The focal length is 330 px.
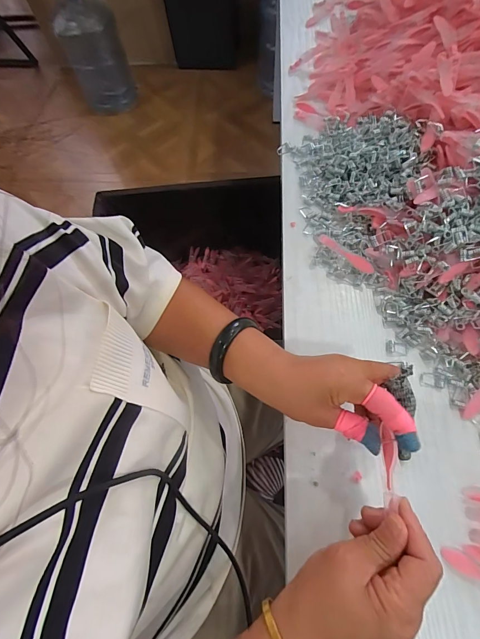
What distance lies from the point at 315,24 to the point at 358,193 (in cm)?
46.4

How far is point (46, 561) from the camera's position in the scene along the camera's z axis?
0.201 metres

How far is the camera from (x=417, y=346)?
0.364 m

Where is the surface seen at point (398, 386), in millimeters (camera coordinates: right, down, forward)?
(131, 55, 269)

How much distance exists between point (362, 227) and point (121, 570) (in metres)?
0.420

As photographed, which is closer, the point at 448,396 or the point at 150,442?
the point at 150,442

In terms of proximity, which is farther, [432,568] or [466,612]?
[466,612]

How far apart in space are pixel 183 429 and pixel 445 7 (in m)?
0.660

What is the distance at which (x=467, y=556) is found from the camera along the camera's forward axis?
29.2 centimetres

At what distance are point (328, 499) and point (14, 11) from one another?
294.3 cm

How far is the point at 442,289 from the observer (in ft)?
1.194

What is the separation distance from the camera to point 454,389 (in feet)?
1.132

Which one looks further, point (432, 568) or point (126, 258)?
point (126, 258)

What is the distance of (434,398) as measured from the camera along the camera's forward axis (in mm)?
347

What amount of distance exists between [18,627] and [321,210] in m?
0.468

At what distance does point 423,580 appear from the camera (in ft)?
0.696

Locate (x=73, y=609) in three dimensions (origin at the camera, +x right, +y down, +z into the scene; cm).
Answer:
(-9.9, 17.3, 20.3)

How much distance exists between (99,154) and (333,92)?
4.505 feet

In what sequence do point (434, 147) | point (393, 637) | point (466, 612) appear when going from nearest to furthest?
point (393, 637), point (466, 612), point (434, 147)

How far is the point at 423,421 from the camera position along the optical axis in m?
0.339

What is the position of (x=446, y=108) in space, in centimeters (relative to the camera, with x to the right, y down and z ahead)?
(26.1, -26.7, 40.3)

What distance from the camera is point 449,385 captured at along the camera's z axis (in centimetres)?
34.7

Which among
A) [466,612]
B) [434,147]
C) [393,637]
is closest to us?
[393,637]
